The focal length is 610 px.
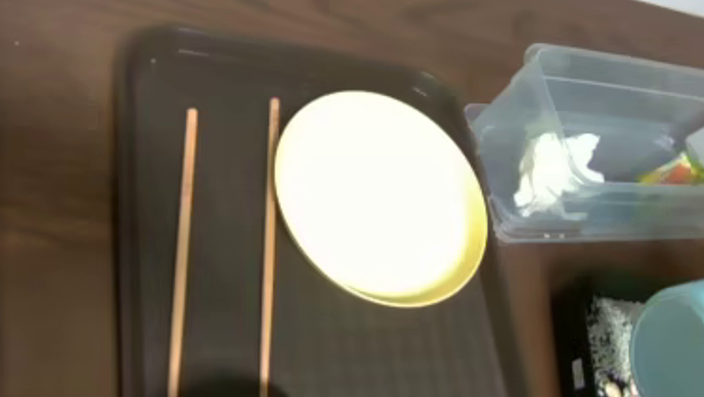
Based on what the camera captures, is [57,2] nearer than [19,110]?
No

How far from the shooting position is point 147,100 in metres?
0.443

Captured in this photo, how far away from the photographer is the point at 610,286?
22.18 inches

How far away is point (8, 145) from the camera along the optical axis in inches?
15.32

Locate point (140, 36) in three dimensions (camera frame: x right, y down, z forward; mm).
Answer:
(-157, -119, 459)

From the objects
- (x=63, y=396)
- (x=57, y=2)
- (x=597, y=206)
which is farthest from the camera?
(x=597, y=206)

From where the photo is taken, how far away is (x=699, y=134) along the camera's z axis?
67.6 cm

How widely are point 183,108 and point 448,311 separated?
0.254 m

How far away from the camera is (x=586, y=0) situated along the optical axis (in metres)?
0.768

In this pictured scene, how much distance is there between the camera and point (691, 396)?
0.390m

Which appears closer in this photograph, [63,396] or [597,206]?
[63,396]

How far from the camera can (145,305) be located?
0.378m

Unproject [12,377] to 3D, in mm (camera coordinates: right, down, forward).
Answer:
(-192, 101, 330)

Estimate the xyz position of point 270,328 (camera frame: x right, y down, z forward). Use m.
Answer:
(-0.056, 0.088, 0.408)

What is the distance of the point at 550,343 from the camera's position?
0.510 m

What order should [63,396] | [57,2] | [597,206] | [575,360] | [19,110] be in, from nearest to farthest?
[63,396], [19,110], [57,2], [575,360], [597,206]

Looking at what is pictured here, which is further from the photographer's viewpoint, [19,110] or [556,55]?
[556,55]

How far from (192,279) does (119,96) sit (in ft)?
0.466

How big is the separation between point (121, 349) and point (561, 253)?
0.391 m

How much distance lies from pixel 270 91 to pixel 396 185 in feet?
0.414

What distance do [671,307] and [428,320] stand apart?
6.61 inches

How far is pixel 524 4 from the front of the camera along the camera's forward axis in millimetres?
706

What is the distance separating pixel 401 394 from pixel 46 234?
26.1 cm
